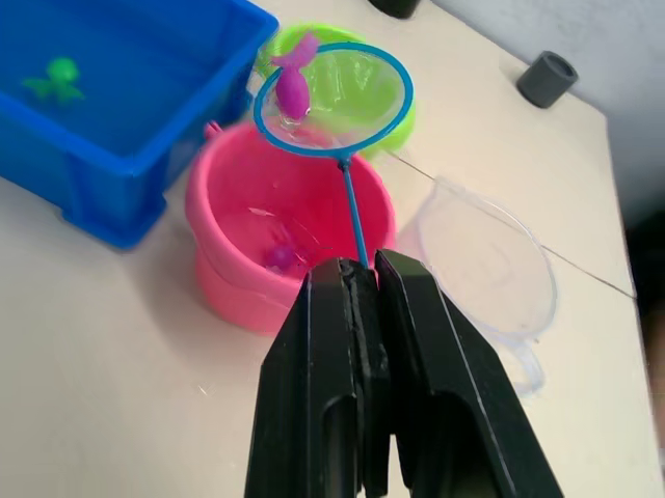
farther target (pixel [296, 112], pixel [64, 115]): pixel [64, 115]
pixel [74, 92] depth value: 0.266 meters
the pink bucket near [250, 239] observed depth: 0.263 meters
pixel [501, 66] behind pixel [608, 302] (depth): 0.193 meters
